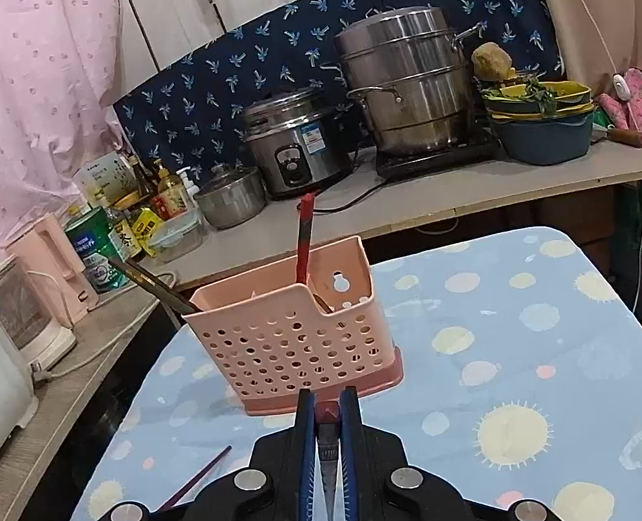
Question: the depth at the spot at pixel (x=413, y=516)?
1: 0.301 meters 2: 0.107 meters 3: 0.179 meters 4: 0.064 meters
Answer: 4

Question: Distance of the spot at pixel (x=58, y=330) from camera < 0.3 meters?
1: No 2: Yes
Answer: 1

Question: From the camera, how far is the spot at pixel (x=9, y=483)?
1: 0.347 meters 2: 0.750 meters 3: 0.236 meters 4: 0.510 meters
Answer: 1

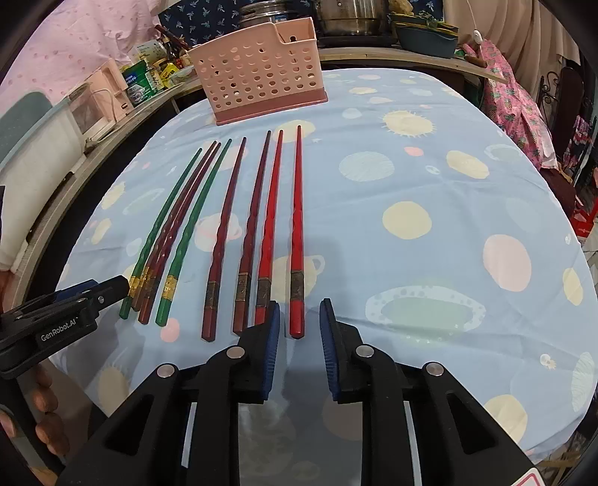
Question: the depth at the spot at pixel (x=438, y=282)?
1: 0.238 meters 2: 0.120 meters 3: 0.169 meters 4: 0.086 meters
Answer: 2

Question: Distance of the spot at pixel (x=134, y=251) from camera < 0.08 meters?
1: Yes 2: No
Answer: 2

Question: From the camera, how far is the spot at pixel (x=178, y=133)?
1: 0.099 meters 2: 0.190 meters 3: 0.366 meters 4: 0.704 meters
Answer: 3

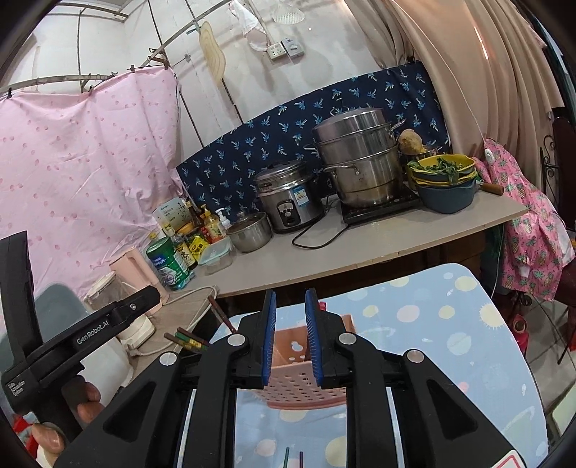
Question: the depth at the spot at pixel (x=160, y=192)?
1: 2.155 meters 2: 4.423 meters 3: 1.050 meters
Answer: 3

Question: Distance of the spot at pixel (x=103, y=261) from camera < 1 meter?
1: No 2: Yes
Answer: 2

Question: From the camera, how far is the spot at pixel (x=236, y=57)?
1: 0.895 meters 2: 1.770 meters
Answer: 1

